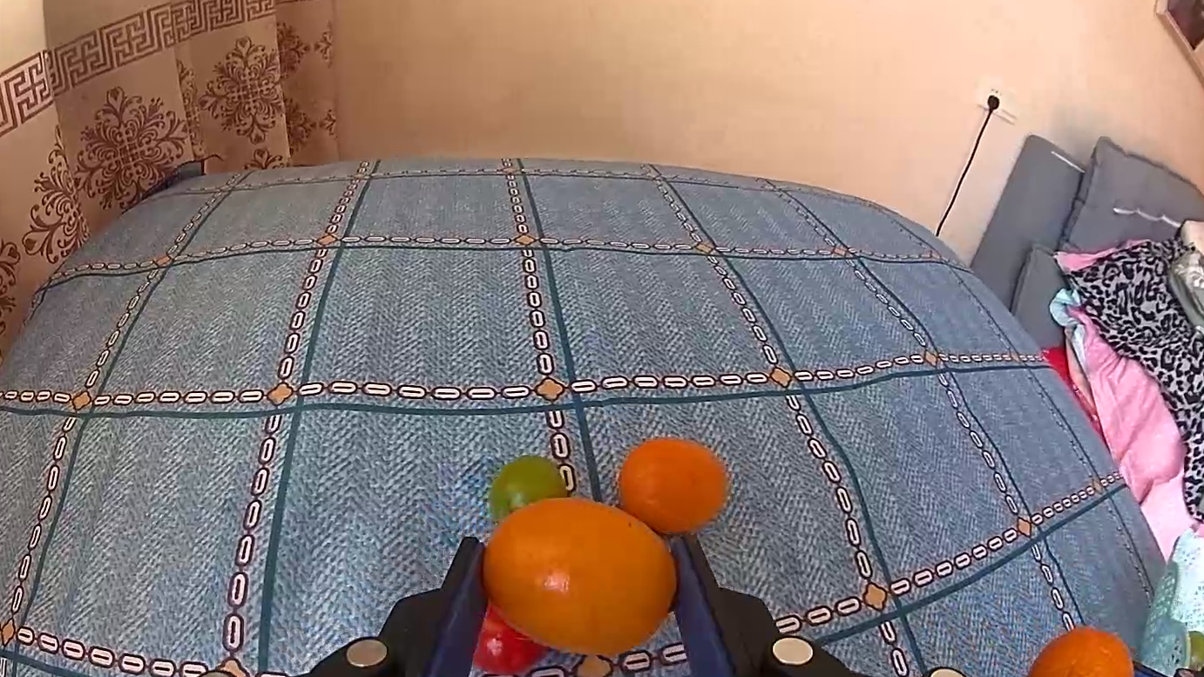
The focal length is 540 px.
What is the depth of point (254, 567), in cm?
16.3
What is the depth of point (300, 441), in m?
0.20
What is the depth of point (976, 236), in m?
1.20
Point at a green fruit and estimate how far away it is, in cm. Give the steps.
Position in the image: (529, 481)
Opposite edges: (489, 496), (557, 471)
Size in the image = √((557 − 489)² + (496 − 471)²) = 72 px
Real size ≈ 2.7 cm
Distance = focal length × real size / size in the image = 540 × 2.7 / 72 = 20.2 cm
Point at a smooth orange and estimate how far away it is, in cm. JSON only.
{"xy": [577, 575], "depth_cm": 10.4}
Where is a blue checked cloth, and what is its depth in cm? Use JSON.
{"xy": [253, 417], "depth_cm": 21.0}
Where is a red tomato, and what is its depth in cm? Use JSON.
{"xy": [504, 653], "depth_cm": 15.2}
